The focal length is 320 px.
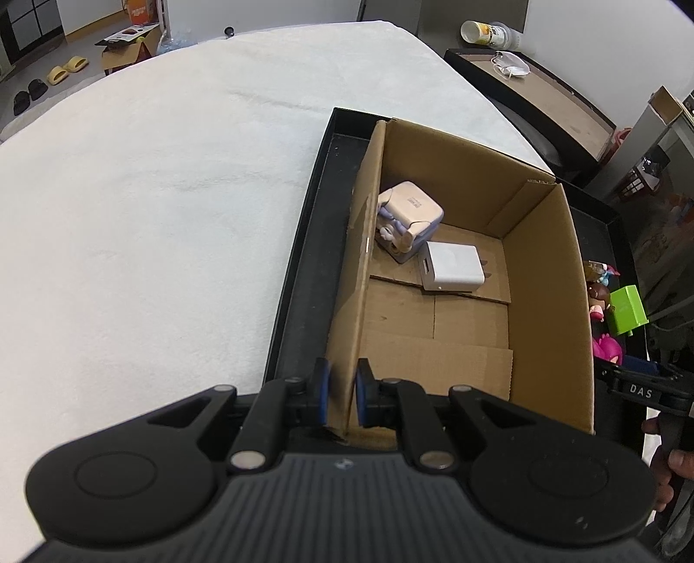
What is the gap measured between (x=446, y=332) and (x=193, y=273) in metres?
0.20

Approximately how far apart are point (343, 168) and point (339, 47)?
0.29 meters

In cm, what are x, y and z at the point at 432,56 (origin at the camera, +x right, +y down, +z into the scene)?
(15.6, -40.6, 43.9)

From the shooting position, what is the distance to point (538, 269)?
22.4cm

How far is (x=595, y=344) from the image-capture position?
9.59 inches

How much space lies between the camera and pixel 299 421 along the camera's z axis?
94 mm

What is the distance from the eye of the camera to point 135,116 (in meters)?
0.30

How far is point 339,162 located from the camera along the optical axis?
0.986ft

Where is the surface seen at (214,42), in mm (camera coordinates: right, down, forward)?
(-209, -406, 382)

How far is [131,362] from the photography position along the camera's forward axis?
20.2cm

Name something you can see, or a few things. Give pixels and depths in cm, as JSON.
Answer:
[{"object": "cardboard box", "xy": [546, 277], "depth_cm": 21.2}, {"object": "pale cased gadget", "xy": [410, 218], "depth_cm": 22.0}, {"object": "white charger", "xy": [453, 266], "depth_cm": 23.4}]

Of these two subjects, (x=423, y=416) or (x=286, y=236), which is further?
(x=286, y=236)

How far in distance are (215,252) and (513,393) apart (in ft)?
0.87

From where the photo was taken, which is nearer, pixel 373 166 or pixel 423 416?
pixel 423 416

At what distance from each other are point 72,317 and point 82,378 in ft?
0.18

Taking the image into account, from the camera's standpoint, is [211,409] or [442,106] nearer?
[211,409]

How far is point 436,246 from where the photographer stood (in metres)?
0.24

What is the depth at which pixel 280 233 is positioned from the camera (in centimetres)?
26.3
